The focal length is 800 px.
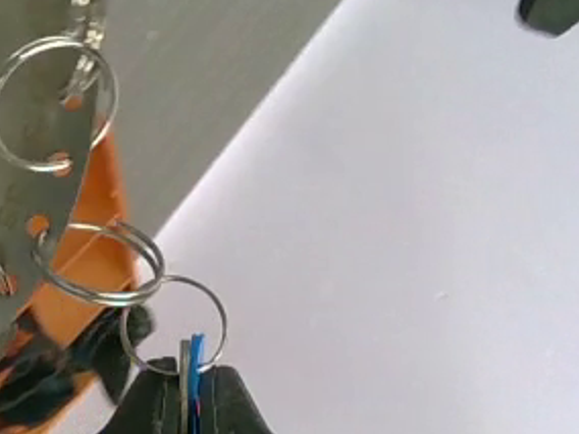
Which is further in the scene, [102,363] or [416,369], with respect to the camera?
[416,369]

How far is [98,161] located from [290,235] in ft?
0.907

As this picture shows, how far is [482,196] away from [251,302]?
228 mm

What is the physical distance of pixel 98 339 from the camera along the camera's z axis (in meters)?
0.583

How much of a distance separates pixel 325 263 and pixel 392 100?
0.175 metres

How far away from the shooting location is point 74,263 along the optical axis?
1.951 feet

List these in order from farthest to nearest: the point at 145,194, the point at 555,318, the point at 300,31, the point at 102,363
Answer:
the point at 300,31 > the point at 555,318 > the point at 145,194 > the point at 102,363

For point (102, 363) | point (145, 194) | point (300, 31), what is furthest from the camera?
point (300, 31)

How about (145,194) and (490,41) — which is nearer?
(145,194)

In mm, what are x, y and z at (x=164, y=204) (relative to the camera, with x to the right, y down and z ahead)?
(-111, -10, 700)

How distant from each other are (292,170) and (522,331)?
250mm

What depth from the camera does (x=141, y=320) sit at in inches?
24.33

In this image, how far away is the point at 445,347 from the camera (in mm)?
695

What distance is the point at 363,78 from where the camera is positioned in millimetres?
799

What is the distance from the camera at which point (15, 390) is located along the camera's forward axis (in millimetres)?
508

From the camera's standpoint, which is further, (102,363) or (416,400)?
(416,400)

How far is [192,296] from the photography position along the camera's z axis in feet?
2.372

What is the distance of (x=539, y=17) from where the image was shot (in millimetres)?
211

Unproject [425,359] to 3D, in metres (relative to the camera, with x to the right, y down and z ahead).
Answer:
(0.114, 0.122, 0.692)

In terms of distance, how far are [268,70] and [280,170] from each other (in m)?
0.092

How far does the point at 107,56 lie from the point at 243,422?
0.438m

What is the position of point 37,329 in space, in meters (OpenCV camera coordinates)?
(-0.163, 0.072, 0.501)

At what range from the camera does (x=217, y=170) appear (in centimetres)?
76.0
